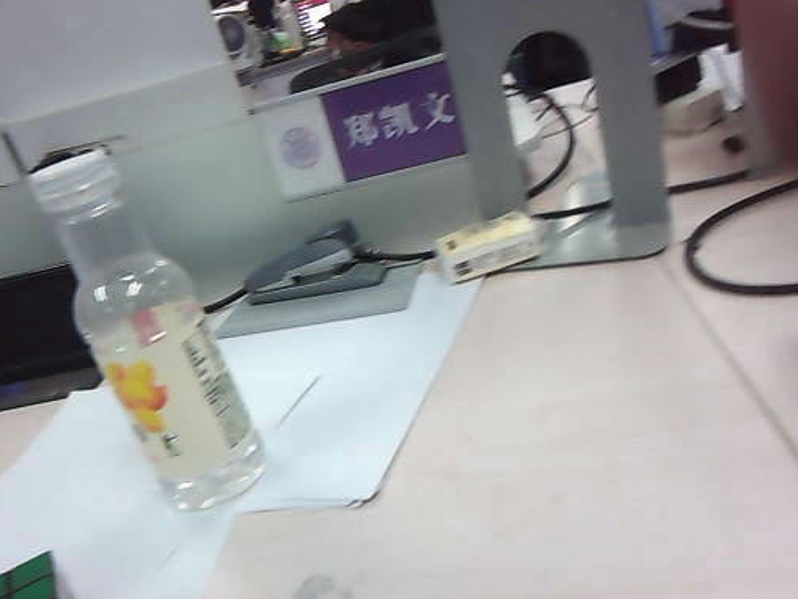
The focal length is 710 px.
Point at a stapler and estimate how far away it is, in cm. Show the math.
Pixel: (327, 264)
Edge pixels: (308, 239), (318, 295)
Span in the image = √((318 − 308)² + (295 − 239)²) = 57 px
Actual span ≈ 5.1 cm
Depth = focal length × actual span / span in the image = 710 × 5.1 / 57 = 63.5 cm
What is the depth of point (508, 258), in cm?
58.4
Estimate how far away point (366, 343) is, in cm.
54.6
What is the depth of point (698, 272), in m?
0.487
